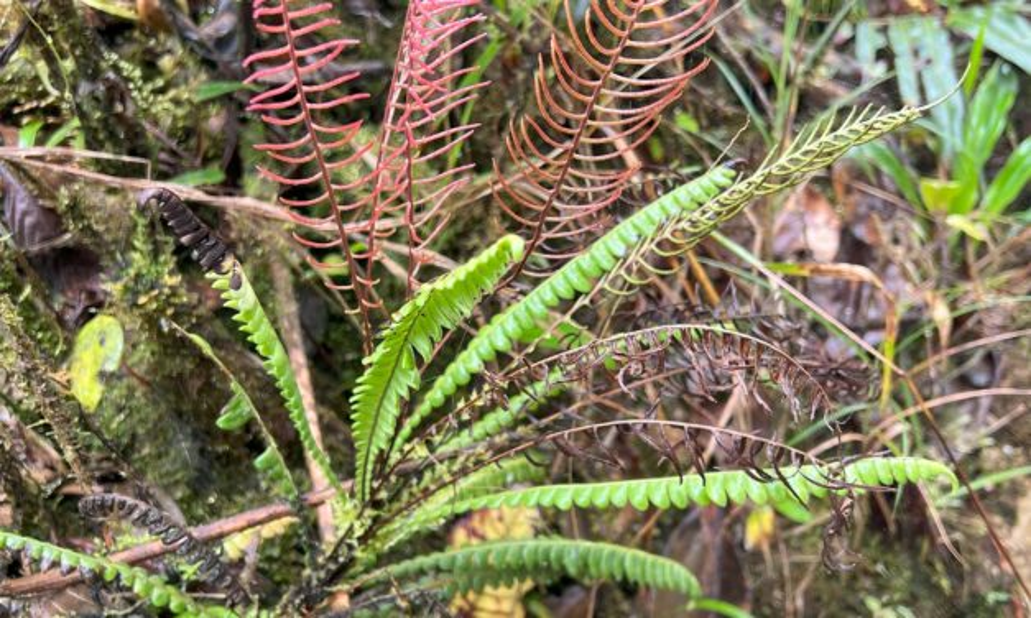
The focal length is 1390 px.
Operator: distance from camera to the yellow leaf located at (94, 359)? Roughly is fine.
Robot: 66 cm
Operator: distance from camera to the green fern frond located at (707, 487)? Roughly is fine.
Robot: 58 cm
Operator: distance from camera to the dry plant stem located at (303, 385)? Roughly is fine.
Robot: 71 cm
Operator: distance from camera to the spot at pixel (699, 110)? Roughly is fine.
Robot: 85 cm
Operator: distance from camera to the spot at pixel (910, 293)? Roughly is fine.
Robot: 83 cm
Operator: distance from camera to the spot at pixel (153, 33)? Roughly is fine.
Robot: 74 cm
